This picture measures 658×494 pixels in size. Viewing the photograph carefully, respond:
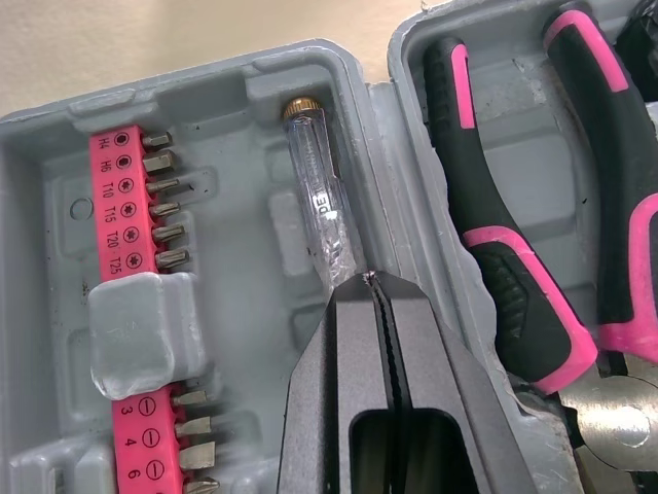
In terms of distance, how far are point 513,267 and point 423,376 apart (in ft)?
0.177

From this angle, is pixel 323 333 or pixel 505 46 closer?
pixel 323 333

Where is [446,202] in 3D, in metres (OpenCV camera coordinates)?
(0.032, -0.013, 0.110)

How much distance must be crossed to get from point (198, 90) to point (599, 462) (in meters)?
0.145

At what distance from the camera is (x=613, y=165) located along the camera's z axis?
0.349 feet

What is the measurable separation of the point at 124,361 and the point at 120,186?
5.0cm

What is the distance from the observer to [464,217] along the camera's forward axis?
0.361 ft

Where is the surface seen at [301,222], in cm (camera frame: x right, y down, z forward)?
(-0.8, -0.7, 11.8)

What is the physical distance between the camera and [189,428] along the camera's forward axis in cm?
10.5

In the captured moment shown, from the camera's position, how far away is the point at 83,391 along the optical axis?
119 mm

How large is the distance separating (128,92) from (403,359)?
0.365ft

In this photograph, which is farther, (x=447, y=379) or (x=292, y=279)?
(x=292, y=279)

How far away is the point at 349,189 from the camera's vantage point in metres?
0.116

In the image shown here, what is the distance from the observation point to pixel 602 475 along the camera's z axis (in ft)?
0.308

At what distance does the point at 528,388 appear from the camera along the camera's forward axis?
10.0 cm

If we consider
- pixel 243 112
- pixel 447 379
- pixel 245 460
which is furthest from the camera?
pixel 243 112

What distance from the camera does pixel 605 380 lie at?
0.097 meters
